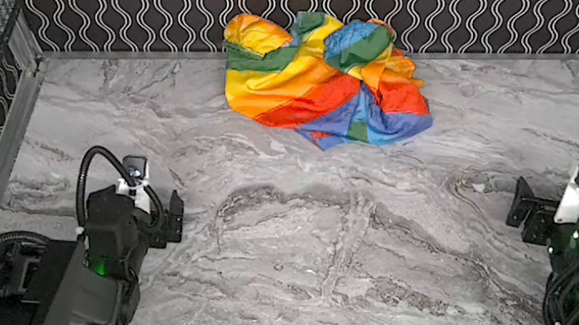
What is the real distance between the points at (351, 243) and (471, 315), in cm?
20.7
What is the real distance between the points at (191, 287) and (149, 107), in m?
0.376
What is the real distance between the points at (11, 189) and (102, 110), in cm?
21.2
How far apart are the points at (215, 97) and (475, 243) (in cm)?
53.2
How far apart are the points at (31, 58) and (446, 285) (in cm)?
90.6
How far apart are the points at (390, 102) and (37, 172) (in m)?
0.624
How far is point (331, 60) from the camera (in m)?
1.137
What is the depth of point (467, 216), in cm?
100.0
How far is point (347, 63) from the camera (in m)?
1.125
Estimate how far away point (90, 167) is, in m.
0.723
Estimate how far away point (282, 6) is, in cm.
117.6
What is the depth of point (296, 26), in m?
1.200
